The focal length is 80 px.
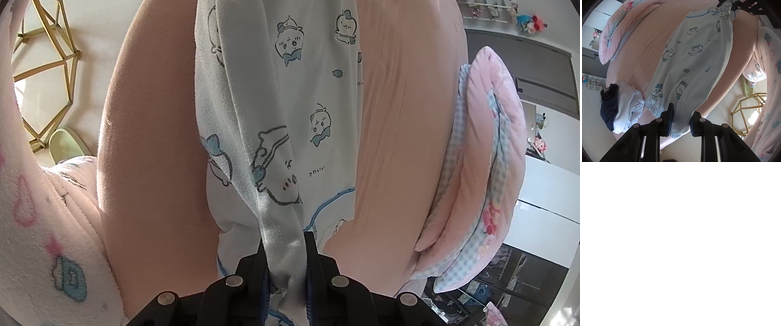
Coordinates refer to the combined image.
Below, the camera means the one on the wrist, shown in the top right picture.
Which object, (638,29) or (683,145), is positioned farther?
(683,145)

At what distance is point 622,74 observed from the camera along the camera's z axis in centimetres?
32.2

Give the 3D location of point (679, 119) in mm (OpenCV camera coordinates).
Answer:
(-1, 48, 99)

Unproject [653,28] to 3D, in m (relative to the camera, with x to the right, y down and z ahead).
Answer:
(-0.122, -0.250, 0.253)

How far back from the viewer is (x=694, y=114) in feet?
0.300

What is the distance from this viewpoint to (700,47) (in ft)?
0.365

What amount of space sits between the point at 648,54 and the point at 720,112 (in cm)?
72.3

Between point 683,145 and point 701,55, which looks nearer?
point 701,55

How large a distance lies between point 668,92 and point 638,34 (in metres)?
0.435

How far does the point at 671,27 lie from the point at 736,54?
19.9cm

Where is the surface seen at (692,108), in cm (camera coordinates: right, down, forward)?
(1.5, 3.1, 9.5)

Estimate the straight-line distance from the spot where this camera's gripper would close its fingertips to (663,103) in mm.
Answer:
33

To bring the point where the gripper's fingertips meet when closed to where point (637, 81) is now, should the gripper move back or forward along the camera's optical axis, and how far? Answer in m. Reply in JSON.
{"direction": "forward", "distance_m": 0.090}

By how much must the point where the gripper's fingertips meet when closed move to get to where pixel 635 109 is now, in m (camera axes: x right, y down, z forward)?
(-0.143, 0.044, 0.072)

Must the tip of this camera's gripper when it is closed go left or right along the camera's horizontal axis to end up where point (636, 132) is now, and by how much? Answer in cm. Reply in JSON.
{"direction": "left", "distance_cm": 4.2}

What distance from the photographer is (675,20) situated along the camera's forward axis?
189mm

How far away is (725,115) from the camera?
23.22 inches

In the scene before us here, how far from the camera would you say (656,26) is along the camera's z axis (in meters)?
0.243

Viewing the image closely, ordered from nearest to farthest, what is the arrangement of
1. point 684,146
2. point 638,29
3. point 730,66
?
point 730,66, point 638,29, point 684,146

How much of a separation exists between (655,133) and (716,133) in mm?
60

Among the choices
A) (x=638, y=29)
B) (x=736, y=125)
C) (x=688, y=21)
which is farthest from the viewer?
(x=736, y=125)

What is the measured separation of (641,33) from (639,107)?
1.224 feet

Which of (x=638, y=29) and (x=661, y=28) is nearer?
(x=661, y=28)

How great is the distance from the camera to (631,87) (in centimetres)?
23.4

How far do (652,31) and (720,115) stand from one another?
2.634ft

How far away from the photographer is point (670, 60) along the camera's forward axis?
0.144 metres

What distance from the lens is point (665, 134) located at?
0.065 metres
